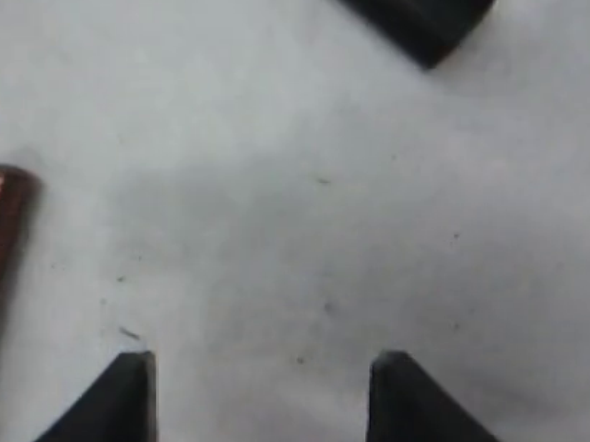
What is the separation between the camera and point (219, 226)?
0.147 m

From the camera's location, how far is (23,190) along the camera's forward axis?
5.58 inches

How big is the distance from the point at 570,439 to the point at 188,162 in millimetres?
99

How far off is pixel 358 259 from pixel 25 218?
0.071 metres

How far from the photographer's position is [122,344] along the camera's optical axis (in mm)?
151

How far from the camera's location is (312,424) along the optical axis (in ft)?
0.500

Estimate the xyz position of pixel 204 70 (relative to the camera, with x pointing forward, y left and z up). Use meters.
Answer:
(0.142, 0.019, 0.031)

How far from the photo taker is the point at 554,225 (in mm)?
145

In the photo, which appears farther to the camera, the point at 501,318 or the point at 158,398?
the point at 501,318

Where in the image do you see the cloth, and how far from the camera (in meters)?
(268, 225), 0.146 meters

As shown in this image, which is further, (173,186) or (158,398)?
(173,186)

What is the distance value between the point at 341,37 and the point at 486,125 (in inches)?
1.32

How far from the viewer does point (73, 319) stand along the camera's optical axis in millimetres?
151

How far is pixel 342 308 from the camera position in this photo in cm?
14.9

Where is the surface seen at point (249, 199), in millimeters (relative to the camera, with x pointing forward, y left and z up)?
(146, 9, 4)

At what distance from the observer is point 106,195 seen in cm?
14.7
